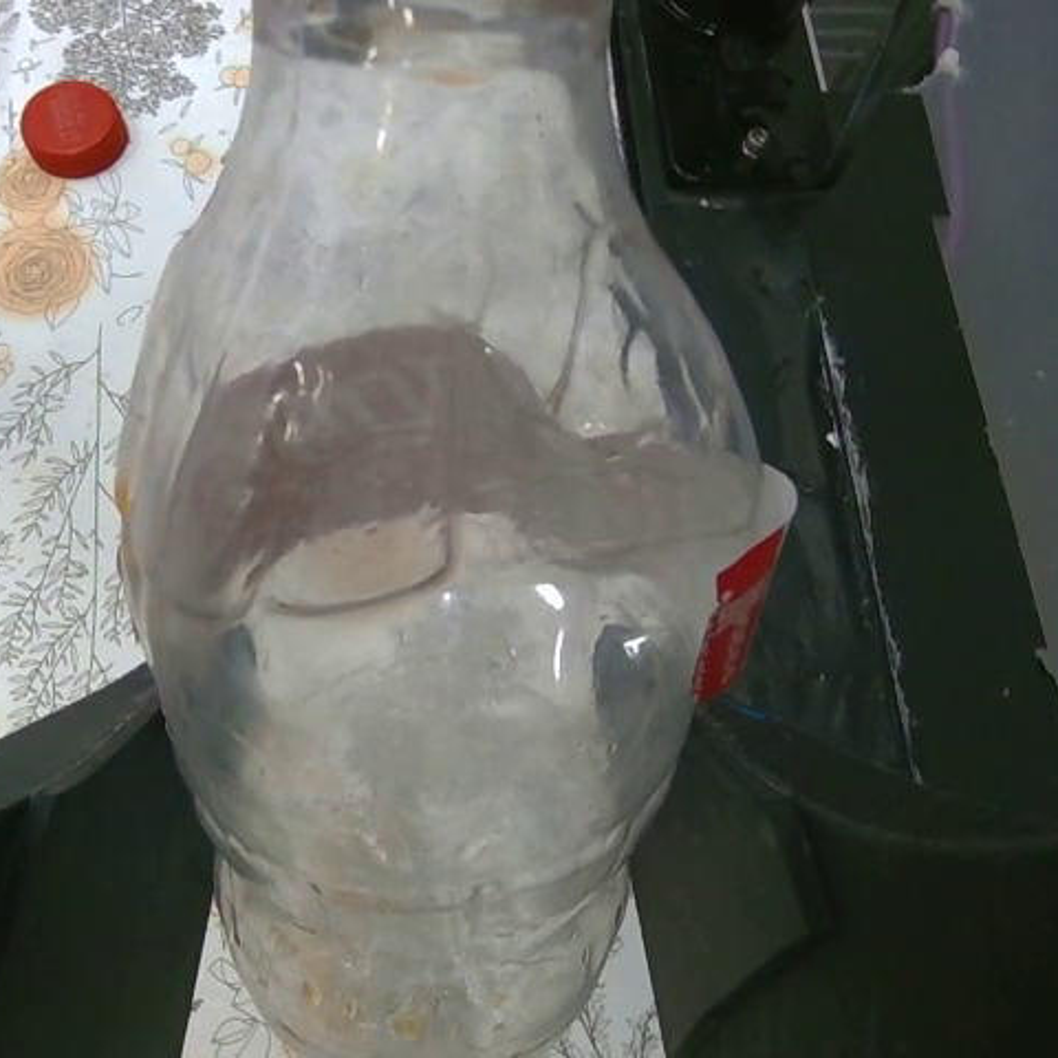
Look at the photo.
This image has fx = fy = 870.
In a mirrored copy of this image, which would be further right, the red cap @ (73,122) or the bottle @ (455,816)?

the red cap

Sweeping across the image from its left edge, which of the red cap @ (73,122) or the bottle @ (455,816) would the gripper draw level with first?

the red cap

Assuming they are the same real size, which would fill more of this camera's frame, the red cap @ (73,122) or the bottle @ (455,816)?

the bottle

